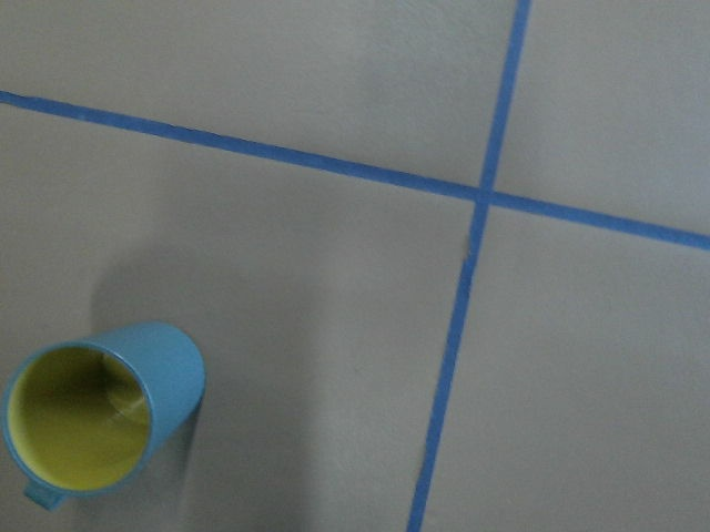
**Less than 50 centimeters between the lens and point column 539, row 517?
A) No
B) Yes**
B) Yes

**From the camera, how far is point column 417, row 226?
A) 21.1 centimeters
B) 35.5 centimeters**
B) 35.5 centimeters

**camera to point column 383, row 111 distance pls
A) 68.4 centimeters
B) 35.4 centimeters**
B) 35.4 centimeters

